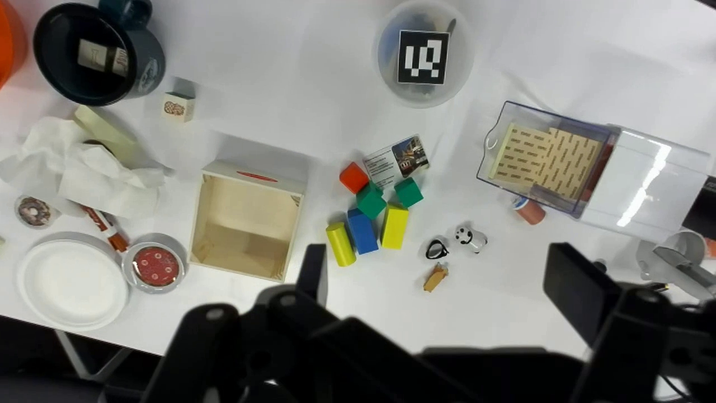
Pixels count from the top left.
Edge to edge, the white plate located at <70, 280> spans 15.1 cm.
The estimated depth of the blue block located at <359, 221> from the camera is 57.2 cm.
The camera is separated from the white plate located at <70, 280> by 60.7 cm.
